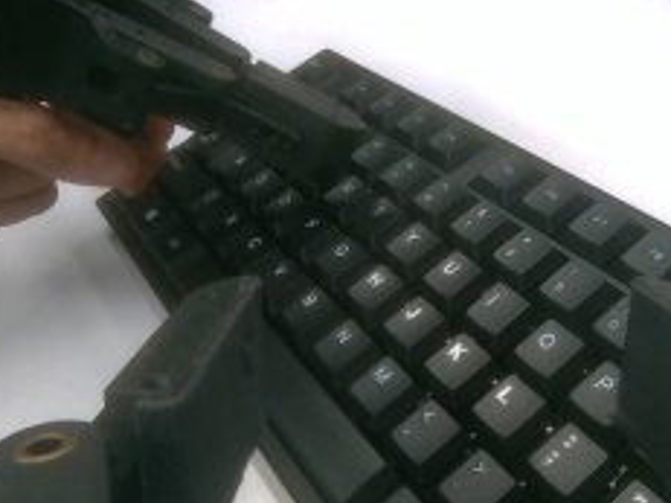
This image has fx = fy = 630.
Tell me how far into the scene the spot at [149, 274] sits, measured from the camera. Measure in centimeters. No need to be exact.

24 centimeters

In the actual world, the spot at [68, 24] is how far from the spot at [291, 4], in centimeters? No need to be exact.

25 centimeters

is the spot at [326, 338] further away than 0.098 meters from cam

Yes

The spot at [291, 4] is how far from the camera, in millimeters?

399 millimeters

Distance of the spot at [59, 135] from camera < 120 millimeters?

No

